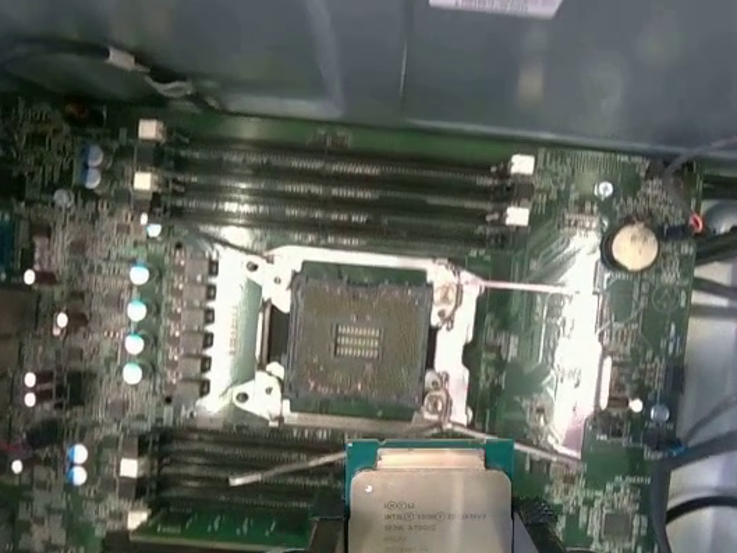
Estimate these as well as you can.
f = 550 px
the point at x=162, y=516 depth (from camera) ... 23 centimetres
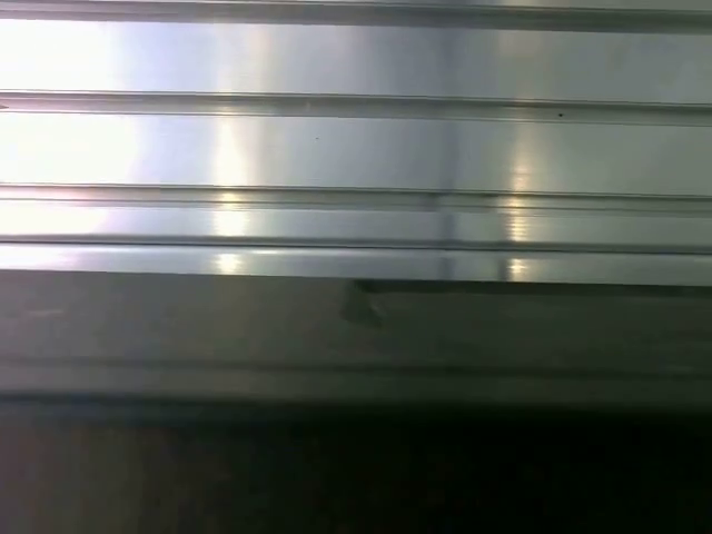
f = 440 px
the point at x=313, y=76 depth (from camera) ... 19 centimetres
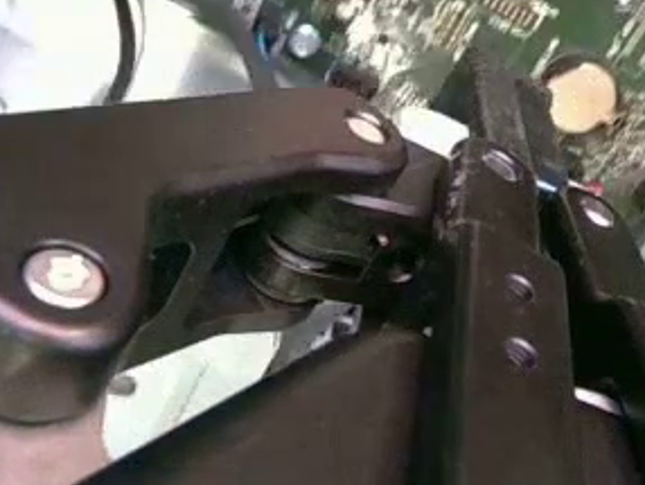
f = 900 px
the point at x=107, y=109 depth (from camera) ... 9 centimetres
